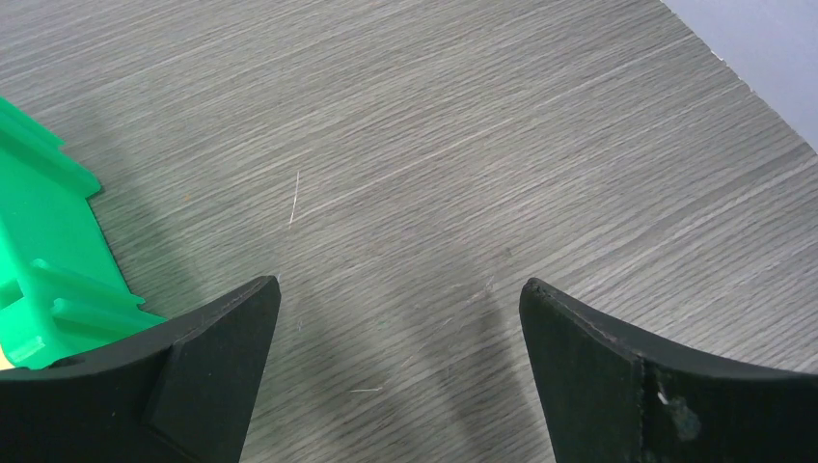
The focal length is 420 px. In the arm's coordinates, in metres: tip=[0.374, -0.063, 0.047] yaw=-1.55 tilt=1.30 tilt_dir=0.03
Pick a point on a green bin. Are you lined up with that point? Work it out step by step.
Green bin: at (39, 260)
Where the gripper would land, going straight down: (400, 311)
Error right in the picture ≈ -0.098 m
Error up in the picture ≈ -0.003 m
Picture right, in the arm's axes = (cos(yaw), sin(yaw)) = (cos(-1.55), sin(-1.55)) = (0.021, -1.000)
Picture up, in the arm's axes = (-sin(yaw), cos(yaw)) = (1.000, 0.021)
Move = error right · picture right + error up · picture up = -0.098 · (0.021, -1.000) + (-0.003) · (1.000, 0.021) = (-0.005, 0.098) m
New position = tip + move = (0.374, -0.063) + (-0.005, 0.098) = (0.369, 0.035) m
Length of the move = √((-0.005)² + 0.098²) = 0.098 m
Lined up (within 0.02 m)? 0.098 ≥ 0.02, so no
